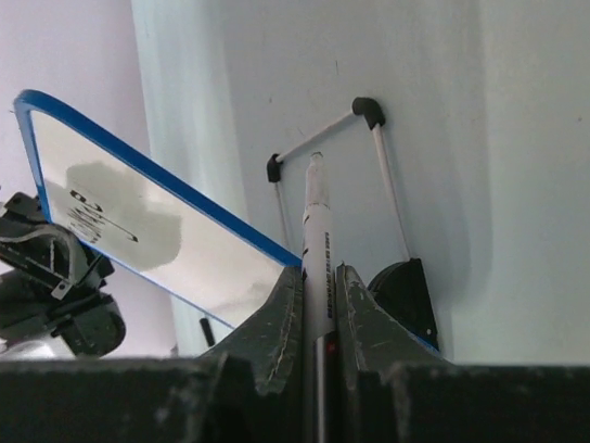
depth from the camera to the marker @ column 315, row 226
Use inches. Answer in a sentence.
From the viewpoint of this photo, the marker @ column 315, row 226 is 5.8 in away.
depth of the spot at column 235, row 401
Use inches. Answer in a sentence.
From the viewpoint of this photo, the spot at column 235, row 401 is 1.4 in away.
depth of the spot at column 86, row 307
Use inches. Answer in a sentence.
From the viewpoint of this photo, the spot at column 86, row 307 is 21.8 in away.
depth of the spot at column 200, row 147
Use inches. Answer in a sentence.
From the viewpoint of this photo, the spot at column 200, row 147 is 23.5 in away.
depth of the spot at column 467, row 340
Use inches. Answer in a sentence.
From the viewpoint of this photo, the spot at column 467, row 340 is 9.2 in away.
